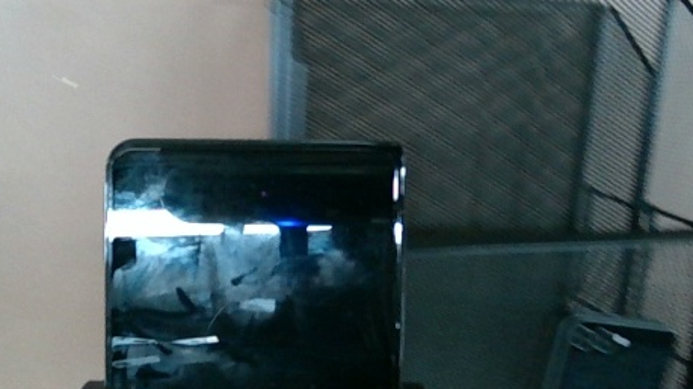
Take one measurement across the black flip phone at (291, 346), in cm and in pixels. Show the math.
Actual span ≈ 7.0 cm
Endpoints: (106, 346), (399, 346)
Apparent span = 399 − 106 = 293 px
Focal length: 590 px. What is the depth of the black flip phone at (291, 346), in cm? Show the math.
Distance from the camera = focal length × actual span ÷ apparent span = 590 × 7.0 ÷ 293 = 14.1 cm
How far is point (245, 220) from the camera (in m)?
0.139
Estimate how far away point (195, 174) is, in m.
0.138
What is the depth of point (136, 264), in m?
0.138
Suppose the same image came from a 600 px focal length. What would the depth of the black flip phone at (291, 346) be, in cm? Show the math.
Distance from the camera = focal length × actual span ÷ apparent span = 600 × 7.0 ÷ 293 = 14.3 cm
